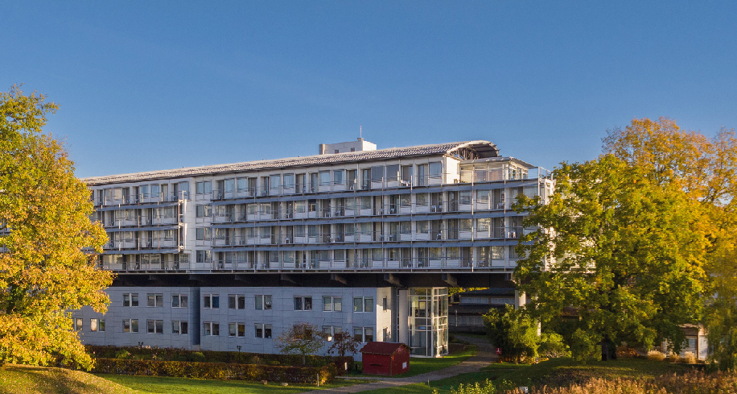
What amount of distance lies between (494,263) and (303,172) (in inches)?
729

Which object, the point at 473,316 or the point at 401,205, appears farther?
the point at 473,316

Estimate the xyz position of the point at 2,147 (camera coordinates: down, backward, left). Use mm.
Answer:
(-2064, -31811, 16004)

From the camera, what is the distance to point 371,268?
193 ft

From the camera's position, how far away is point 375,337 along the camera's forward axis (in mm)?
53937

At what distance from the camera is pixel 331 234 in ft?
202

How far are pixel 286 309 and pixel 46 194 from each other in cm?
2985

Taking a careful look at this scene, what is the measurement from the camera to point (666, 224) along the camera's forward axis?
1496 inches

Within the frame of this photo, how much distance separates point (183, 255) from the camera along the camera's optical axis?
6925 cm

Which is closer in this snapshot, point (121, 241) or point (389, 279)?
point (389, 279)

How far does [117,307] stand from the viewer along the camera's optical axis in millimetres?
67678

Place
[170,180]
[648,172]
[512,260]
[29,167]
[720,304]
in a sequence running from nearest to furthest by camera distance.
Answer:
[29,167]
[720,304]
[648,172]
[512,260]
[170,180]

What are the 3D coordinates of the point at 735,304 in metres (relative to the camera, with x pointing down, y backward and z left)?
(5.70, -38.44, -18.95)

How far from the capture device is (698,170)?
46396 mm

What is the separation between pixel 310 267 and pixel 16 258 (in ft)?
109

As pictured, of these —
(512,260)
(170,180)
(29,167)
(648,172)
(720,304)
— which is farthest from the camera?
(170,180)

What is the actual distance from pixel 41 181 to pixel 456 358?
107 ft

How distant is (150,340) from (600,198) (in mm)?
43135

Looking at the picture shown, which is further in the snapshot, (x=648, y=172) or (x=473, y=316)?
(x=473, y=316)

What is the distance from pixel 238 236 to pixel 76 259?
113 ft

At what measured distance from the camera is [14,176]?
31622 mm

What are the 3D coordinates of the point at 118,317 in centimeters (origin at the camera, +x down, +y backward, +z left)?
(1143, -6727, 2350)

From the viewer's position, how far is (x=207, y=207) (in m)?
68.3
